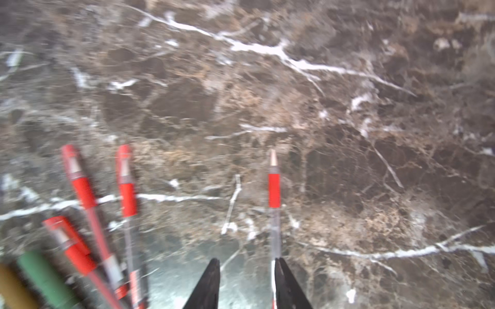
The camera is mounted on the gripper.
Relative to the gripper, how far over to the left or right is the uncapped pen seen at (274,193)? Probably 2.7 cm right.
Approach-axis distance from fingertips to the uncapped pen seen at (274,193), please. 7.4 cm from the fingertips.
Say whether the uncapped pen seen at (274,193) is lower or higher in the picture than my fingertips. In the picture, the uncapped pen seen at (274,193) appears higher than the fingertips.
